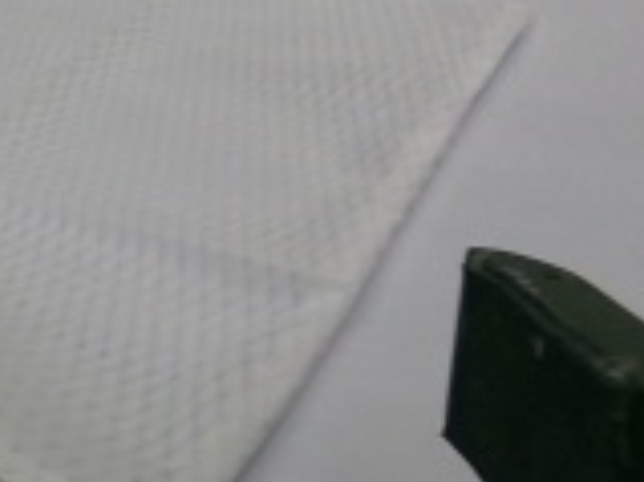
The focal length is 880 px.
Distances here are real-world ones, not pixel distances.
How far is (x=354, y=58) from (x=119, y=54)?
3.64 inches

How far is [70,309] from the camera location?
23.1 centimetres

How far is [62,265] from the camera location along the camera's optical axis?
24.5 cm

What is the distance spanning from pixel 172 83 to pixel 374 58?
7.7cm

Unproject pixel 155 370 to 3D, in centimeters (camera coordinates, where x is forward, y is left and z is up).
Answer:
(21.5, 4.2, -3.2)

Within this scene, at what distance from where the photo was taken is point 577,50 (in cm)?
35.2

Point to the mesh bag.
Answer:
[107, 143]

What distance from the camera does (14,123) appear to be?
0.308m

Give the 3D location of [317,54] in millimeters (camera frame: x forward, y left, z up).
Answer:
(347, 3, 71)

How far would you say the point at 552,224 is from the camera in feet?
0.878

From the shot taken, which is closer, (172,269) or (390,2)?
(172,269)

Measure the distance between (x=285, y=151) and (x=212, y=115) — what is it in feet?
0.119

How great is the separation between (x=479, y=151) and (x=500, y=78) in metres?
0.051

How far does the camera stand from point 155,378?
21.3 cm

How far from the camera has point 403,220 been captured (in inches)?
10.56

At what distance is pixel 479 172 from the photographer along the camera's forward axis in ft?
0.945

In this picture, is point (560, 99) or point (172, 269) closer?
point (172, 269)

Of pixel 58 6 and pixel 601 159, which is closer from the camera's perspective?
pixel 601 159
